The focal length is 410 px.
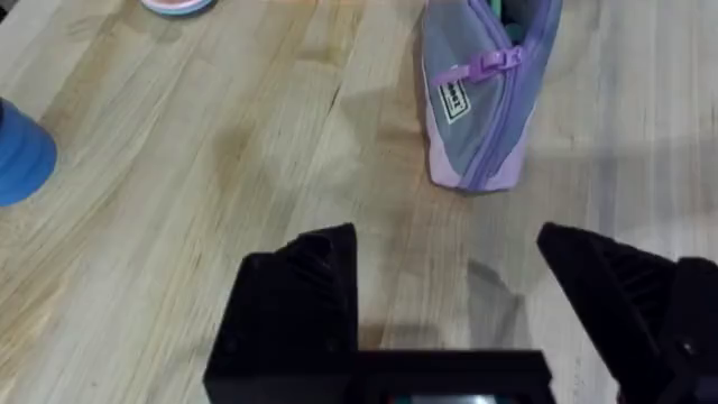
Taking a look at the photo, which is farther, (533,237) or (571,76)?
(571,76)

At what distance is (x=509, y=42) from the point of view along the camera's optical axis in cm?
26.8

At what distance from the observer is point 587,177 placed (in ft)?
1.133

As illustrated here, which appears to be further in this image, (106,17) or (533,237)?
(106,17)

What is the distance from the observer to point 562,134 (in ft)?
1.180

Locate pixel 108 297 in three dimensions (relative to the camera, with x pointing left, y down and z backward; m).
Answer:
(0.178, 0.066, -0.294)

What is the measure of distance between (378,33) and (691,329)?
342 millimetres

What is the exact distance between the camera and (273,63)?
14.67 inches

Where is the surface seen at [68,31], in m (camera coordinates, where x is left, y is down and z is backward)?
(0.264, -0.160, -0.375)

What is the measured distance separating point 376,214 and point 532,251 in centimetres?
12.5

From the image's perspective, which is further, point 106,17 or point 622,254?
point 106,17

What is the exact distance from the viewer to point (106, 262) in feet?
0.993

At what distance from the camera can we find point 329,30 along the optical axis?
0.389m

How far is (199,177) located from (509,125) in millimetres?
240

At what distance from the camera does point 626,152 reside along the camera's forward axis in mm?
356

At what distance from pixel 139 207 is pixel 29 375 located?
13.1 cm

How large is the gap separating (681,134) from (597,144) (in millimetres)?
81

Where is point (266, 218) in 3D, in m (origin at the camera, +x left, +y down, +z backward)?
(0.070, 0.010, -0.320)

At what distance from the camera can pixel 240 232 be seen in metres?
0.315

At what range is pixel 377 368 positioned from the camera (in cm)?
9.8

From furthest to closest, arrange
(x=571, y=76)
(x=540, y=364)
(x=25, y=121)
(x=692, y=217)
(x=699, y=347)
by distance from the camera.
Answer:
(x=571, y=76) → (x=692, y=217) → (x=25, y=121) → (x=699, y=347) → (x=540, y=364)

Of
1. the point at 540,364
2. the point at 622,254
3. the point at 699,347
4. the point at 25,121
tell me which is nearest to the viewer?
the point at 540,364

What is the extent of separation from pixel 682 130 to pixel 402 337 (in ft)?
1.034
